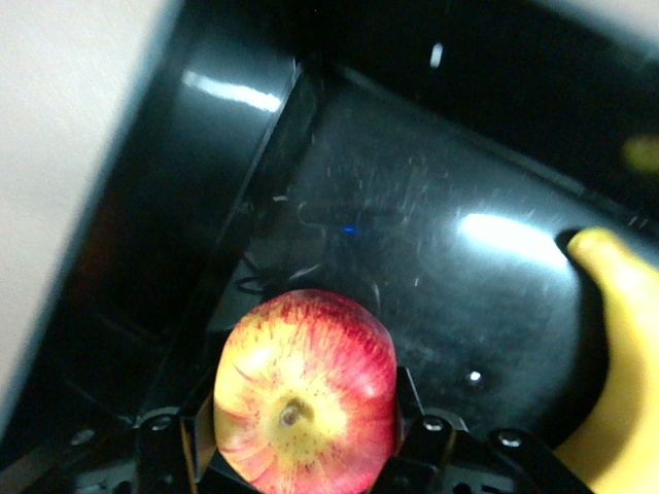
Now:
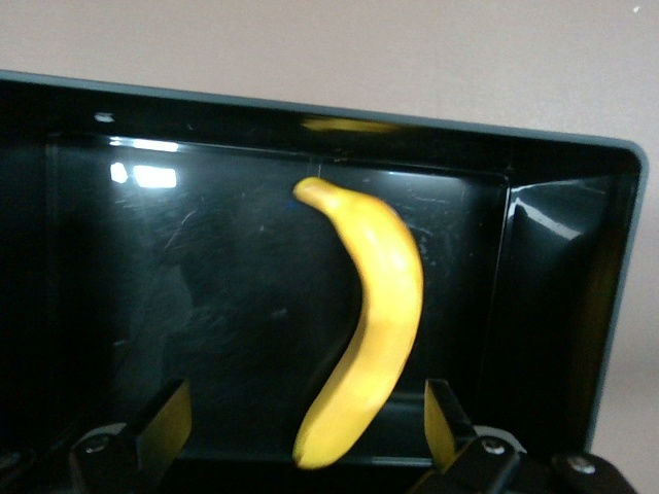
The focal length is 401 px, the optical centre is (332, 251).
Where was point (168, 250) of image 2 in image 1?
[383, 246]
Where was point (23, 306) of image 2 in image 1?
[198, 246]
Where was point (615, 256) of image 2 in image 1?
out of view
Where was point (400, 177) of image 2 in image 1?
out of view
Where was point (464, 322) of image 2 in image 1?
out of view
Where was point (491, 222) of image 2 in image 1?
out of view
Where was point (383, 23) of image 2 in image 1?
out of view
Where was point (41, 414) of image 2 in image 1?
[151, 378]
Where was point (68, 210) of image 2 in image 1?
[288, 152]
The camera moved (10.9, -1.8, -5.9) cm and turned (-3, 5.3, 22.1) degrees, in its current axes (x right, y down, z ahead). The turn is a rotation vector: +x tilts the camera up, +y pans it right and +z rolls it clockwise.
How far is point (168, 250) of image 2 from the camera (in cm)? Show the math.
In image 1: (383, 246)
Lens distortion: small
With the camera's turn undone = (383, 246) rotated by (3, -5.3, -22.1) degrees = (337, 214)
Disparity in x = 337 - 168 = 169 px
Pixels from centre = 337 - 332 = 5 px
Depth = (focal length * move right - pixels from centre * move ahead) / disparity = (401 * 10.9 - 5 * (-5.9)) / 169 = (4370.9 - (-29.5)) / 169 = 4400.4 / 169 = 26.0 cm
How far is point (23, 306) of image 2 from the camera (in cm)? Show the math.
In image 1: (198, 246)
Lens distortion: small
With the camera's turn undone = (198, 246) rotated by (3, -5.3, -22.1) degrees = (161, 285)
Disparity in x = 161 - 23 = 138 px
Pixels from centre = 161 - 332 = -171 px
Depth = (focal length * move right - pixels from centre * move ahead) / disparity = (401 * 10.9 - (-171) * (-5.9)) / 138 = (4370.9 - 1008.9) / 138 = 3362 / 138 = 24.4 cm
